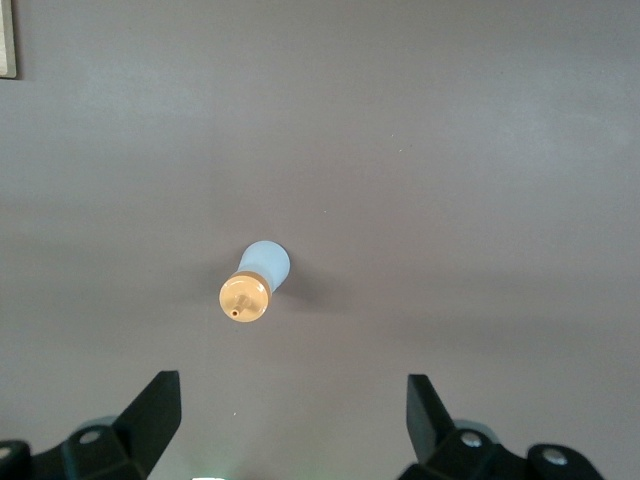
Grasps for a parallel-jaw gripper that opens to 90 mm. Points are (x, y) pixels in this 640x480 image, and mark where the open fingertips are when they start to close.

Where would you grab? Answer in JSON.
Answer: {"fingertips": [[213, 299], [277, 289]]}

